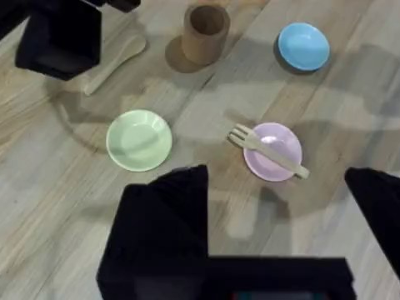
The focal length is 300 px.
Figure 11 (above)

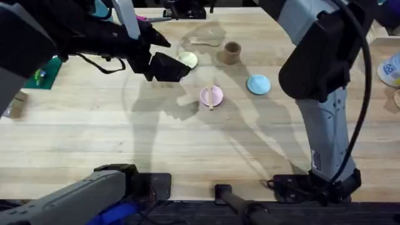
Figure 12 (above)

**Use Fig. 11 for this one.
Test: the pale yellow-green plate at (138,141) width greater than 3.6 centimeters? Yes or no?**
Yes

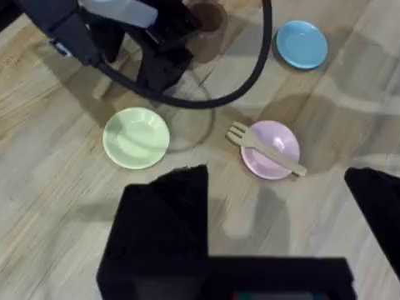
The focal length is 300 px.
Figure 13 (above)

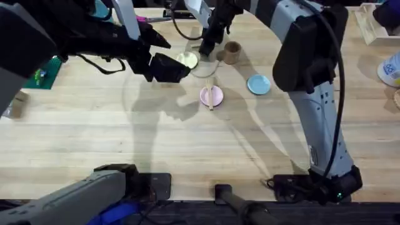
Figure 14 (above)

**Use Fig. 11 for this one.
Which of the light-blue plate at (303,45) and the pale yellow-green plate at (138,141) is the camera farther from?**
That's the light-blue plate.

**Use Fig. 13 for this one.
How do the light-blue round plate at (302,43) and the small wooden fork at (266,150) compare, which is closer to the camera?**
Should be the small wooden fork.

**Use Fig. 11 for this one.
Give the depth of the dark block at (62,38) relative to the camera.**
About 19.5 centimeters from the camera.

